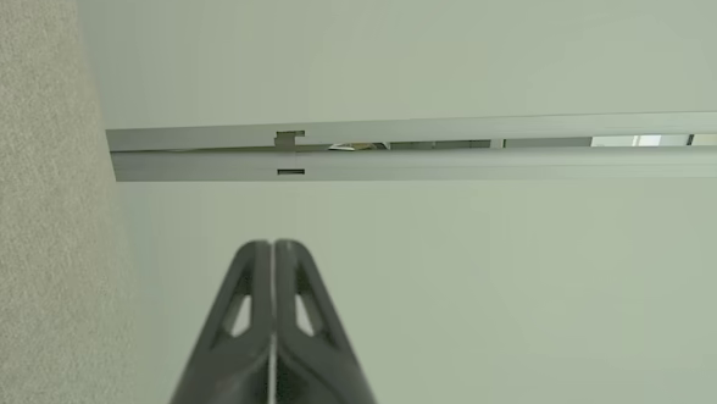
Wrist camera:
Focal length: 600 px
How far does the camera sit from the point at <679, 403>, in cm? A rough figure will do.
That's 102 cm.

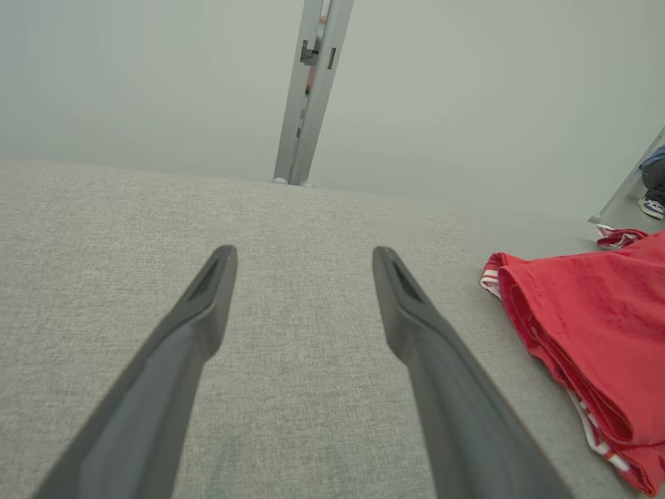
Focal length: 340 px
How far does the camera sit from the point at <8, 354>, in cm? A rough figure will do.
That's 15 cm.

